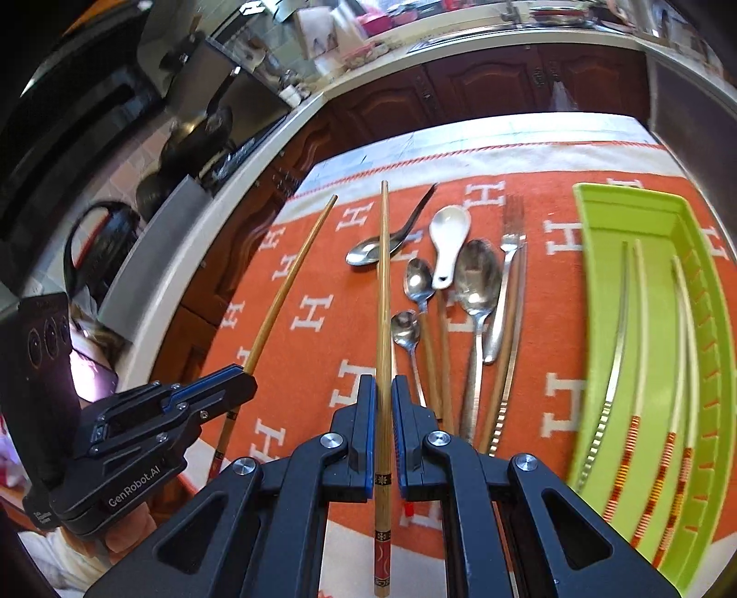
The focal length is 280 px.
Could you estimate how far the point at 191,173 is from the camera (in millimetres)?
629

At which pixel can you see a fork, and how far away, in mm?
(512, 221), 245 mm

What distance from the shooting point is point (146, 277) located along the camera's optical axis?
40.2cm

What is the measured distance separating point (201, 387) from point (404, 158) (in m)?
0.419

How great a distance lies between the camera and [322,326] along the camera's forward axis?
0.291 m

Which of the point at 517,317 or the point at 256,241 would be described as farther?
the point at 256,241

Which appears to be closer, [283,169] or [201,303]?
[201,303]

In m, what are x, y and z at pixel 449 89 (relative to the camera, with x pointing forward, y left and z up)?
(0.656, -0.215, 0.706)

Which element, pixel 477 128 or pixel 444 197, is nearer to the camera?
pixel 444 197

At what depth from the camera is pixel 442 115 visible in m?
0.745

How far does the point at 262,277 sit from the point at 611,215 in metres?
0.447

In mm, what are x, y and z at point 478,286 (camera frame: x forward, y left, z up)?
(213, -77, 23)

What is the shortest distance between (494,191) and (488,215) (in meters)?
0.042

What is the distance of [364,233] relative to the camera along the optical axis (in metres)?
0.340

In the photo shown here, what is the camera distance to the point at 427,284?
0.248 metres

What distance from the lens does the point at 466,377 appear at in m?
0.197

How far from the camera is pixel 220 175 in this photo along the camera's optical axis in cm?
60.7

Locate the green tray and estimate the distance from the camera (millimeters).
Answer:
(594, 216), 187 millimeters

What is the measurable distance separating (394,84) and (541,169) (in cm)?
71.3
